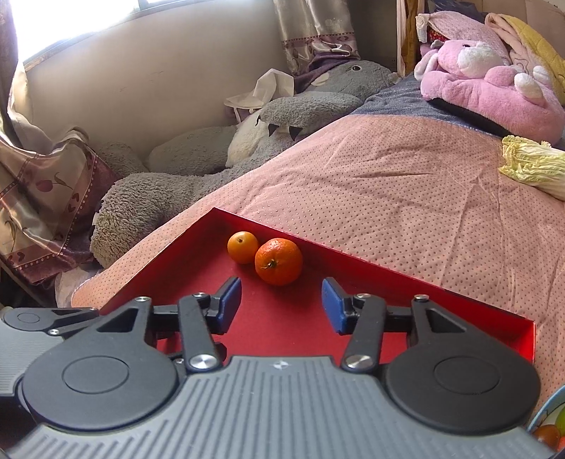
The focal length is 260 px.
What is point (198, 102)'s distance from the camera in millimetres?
1092

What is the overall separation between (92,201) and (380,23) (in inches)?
72.76

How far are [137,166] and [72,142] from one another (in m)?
0.27

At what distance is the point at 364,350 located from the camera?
0.06 meters

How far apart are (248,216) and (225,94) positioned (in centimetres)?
108.9

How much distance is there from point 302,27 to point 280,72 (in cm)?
45.0

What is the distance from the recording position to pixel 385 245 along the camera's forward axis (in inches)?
9.94

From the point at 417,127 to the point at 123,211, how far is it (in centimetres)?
68.5

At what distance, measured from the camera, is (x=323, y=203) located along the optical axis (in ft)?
1.01

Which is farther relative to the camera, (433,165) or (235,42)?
(235,42)

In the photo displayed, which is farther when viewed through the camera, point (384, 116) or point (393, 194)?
point (384, 116)

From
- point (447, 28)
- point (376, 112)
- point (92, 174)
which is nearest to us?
point (376, 112)

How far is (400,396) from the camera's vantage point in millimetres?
41

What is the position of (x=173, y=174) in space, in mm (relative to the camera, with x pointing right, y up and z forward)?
(-384, 167, 873)

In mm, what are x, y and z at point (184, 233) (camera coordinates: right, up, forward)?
(-97, -12, 252)

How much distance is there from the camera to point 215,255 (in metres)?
0.27

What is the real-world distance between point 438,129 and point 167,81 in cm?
104.0

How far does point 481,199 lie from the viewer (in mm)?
267

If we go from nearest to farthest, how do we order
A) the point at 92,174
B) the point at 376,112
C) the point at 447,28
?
1. the point at 376,112
2. the point at 92,174
3. the point at 447,28

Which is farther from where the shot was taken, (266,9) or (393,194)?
(266,9)

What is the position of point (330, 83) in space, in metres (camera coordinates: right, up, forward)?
(0.221, 0.630, 1.078)

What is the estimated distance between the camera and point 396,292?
0.20 metres

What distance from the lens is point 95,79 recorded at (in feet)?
2.32
